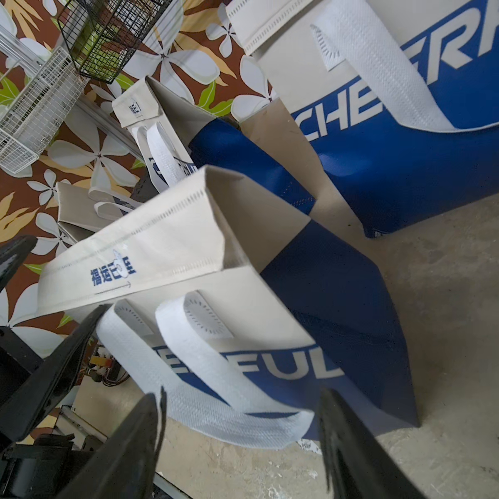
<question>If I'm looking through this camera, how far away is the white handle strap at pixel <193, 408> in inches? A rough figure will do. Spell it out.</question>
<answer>Seven inches</answer>
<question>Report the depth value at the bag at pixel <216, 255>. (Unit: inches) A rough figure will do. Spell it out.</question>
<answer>Four inches</answer>
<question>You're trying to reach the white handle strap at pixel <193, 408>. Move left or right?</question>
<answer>Left</answer>
